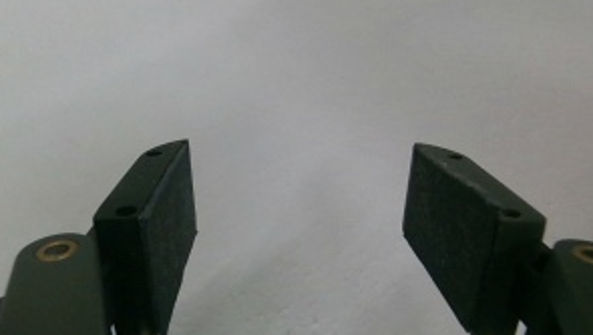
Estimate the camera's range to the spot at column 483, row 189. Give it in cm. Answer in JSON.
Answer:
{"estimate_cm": 8.4}
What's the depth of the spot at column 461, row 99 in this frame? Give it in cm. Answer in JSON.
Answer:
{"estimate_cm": 19.1}
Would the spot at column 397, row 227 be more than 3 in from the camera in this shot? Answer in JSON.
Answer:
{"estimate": true}
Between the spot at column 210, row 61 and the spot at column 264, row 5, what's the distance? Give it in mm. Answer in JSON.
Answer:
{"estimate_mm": 49}
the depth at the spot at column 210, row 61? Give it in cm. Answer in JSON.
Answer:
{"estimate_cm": 18.9}
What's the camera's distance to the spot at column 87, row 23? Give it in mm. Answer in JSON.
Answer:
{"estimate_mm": 196}
